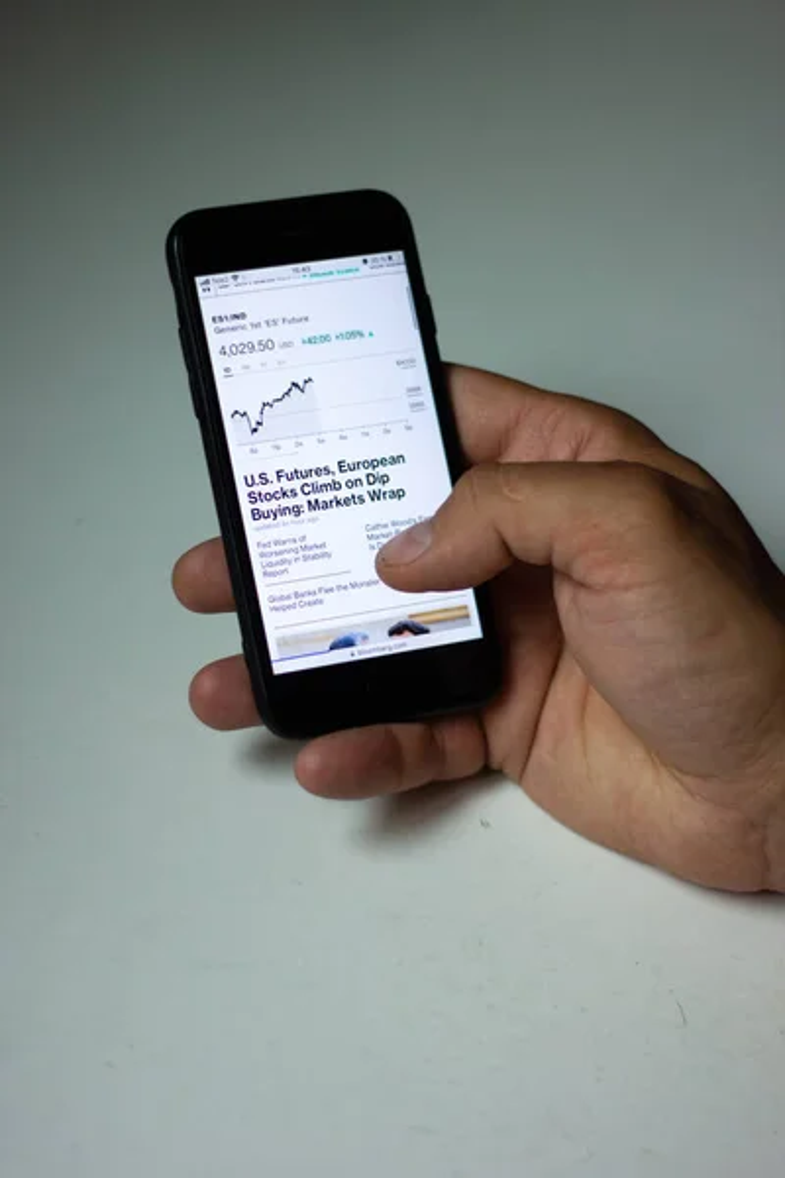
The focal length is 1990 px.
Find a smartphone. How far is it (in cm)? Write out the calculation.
Pixel: (328, 454)
Opposite edges: (281, 203), (375, 721)
Size in the image = √((375 - 281)² + (721 - 203)²) = 526 px
Real size ≈ 13.7 cm
Distance from the camera = focal length · real size / size in the image = 1990 · 13.7 / 526 = 51.8 cm
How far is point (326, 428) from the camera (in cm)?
51.7
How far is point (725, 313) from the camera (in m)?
0.640
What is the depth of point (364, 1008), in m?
0.481
